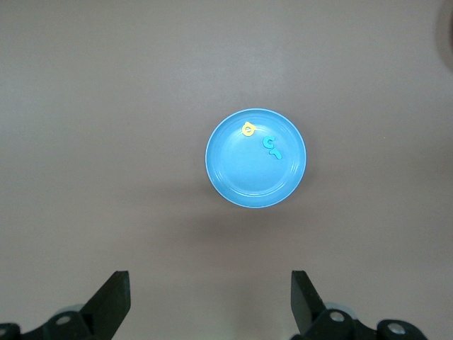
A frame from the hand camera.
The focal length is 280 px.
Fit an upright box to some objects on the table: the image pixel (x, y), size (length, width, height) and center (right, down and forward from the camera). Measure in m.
1. blue plate: [255, 158], [0.193, 0.191, 0.021], [0.058, -0.022, 0.552] m

